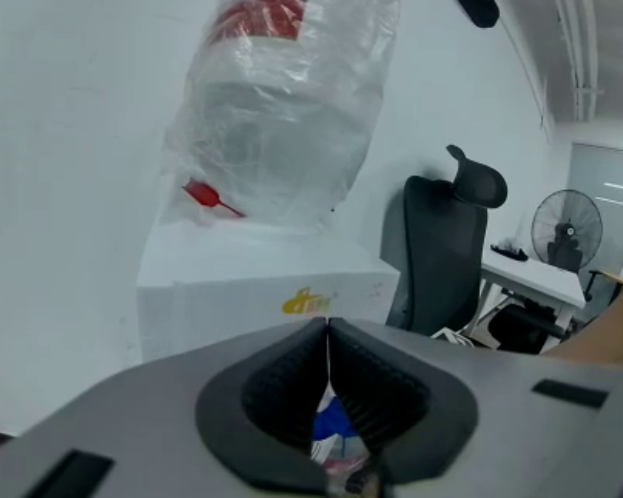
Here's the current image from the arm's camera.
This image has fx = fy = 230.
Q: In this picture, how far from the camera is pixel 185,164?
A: 20.3 cm.
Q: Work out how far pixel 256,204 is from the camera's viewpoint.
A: 23.5 cm.
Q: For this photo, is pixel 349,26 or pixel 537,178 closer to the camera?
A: Pixel 349,26.
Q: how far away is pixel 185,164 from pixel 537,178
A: 291.6 cm.
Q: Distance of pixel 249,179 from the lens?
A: 21.4 cm.
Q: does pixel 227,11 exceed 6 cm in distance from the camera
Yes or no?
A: Yes.
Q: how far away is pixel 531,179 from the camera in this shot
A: 154.2 cm.
